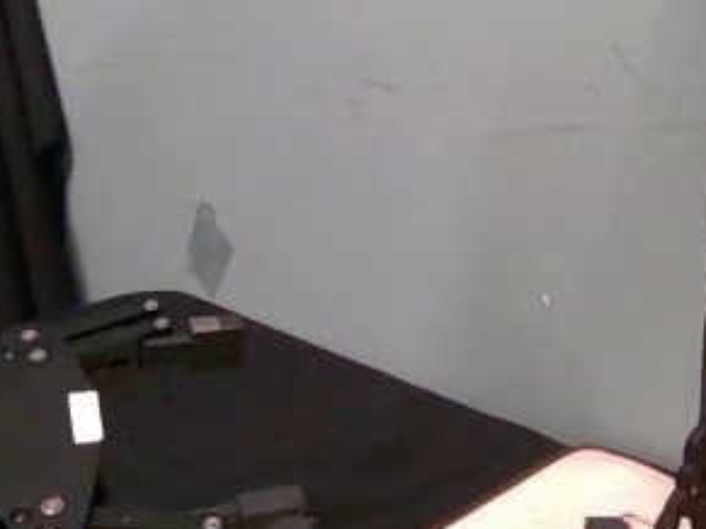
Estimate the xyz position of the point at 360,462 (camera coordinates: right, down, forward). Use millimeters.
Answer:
(4, 102, 498)

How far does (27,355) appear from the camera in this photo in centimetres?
28.7

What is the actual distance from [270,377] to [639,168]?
278 mm

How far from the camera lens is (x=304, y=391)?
58.3cm

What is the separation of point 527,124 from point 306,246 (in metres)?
0.211

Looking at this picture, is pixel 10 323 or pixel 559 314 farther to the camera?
pixel 10 323

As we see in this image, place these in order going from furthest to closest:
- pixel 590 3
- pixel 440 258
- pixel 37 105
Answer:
pixel 37 105 > pixel 440 258 > pixel 590 3

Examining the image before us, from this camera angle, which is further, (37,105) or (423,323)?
(37,105)

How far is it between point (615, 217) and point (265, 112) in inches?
10.81

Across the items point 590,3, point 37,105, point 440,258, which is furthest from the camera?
point 37,105

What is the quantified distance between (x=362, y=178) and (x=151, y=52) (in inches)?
9.45

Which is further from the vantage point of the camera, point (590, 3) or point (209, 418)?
point (209, 418)

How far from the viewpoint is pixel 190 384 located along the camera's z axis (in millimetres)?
610

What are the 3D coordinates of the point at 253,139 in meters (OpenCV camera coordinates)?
(-0.067, -0.085, 0.654)

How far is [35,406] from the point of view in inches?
10.73

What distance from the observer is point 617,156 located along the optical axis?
17.19 inches

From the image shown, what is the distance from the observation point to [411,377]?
58.6cm

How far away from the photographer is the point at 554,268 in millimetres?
481

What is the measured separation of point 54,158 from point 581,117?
559 millimetres

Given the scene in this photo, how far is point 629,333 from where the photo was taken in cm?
45.5

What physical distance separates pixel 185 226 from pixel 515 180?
1.117 ft

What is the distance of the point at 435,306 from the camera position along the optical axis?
0.557 m

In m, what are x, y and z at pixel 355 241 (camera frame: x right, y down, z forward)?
(0.002, -0.015, 0.599)
